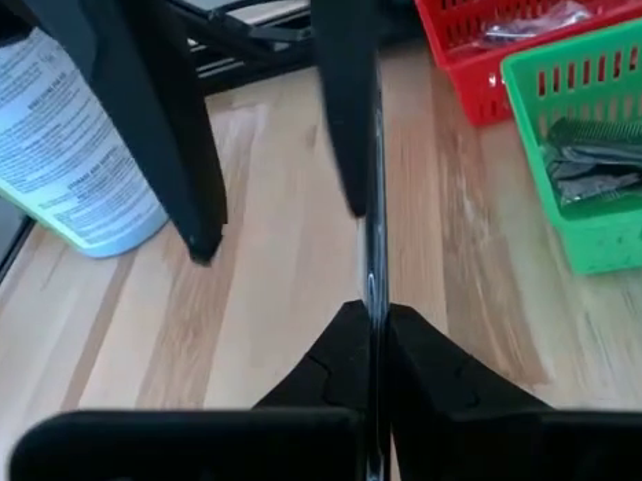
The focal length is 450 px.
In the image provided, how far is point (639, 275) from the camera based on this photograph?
7.63 inches

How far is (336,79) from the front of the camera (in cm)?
7.4

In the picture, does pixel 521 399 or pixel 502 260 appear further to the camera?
pixel 502 260

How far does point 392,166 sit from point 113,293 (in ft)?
0.701

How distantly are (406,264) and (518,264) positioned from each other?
2.26 inches

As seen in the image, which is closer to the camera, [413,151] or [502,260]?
[502,260]

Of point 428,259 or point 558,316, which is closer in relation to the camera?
point 558,316

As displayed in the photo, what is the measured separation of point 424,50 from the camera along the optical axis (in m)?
0.354

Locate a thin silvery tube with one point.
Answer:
(373, 254)

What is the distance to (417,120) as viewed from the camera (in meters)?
0.309

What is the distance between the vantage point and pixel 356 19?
0.236ft

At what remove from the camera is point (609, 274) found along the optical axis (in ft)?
0.654

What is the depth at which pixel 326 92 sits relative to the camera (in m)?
0.074

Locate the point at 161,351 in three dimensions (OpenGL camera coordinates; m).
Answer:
(-0.096, -0.067, -0.272)

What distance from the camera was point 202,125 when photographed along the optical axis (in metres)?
0.098

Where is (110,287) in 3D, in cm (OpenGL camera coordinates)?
(-15.1, -3.4, -32.4)

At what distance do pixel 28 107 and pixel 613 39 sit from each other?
309 millimetres

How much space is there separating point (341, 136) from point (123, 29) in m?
0.043
